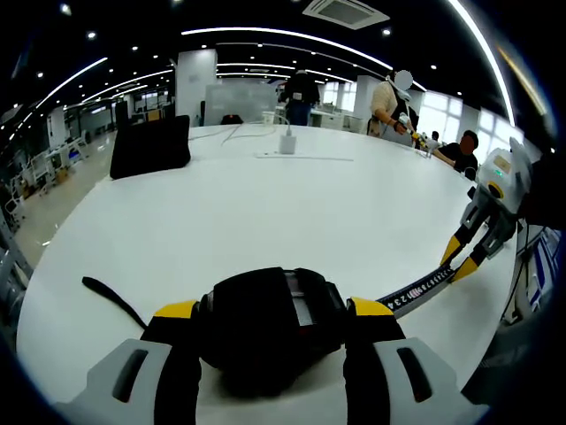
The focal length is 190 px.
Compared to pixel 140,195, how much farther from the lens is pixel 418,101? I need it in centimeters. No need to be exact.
Close to 342cm.
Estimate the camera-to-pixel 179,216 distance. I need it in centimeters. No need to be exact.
25cm, roughly.
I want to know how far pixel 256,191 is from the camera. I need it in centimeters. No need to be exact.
About 32cm from the camera.
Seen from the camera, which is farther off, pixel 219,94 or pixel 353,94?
Probably pixel 353,94.
